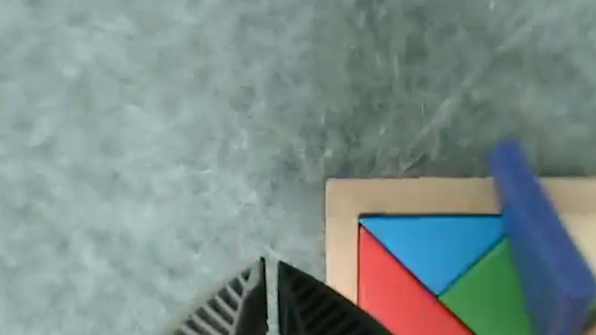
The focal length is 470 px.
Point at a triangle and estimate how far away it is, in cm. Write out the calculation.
Position in the image: (436, 248)
Edges: (431, 216), (432, 292)
Size in pixels = √((432 - 431)² + (292 - 216)²) = 76 px
Physical size ≈ 2.4 cm
Distance = focal length · physical size / size in pixels = 470 · 2.4 / 76 = 14.8 cm
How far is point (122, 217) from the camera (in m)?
0.16
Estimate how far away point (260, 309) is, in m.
0.12
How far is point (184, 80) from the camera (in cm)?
15.1
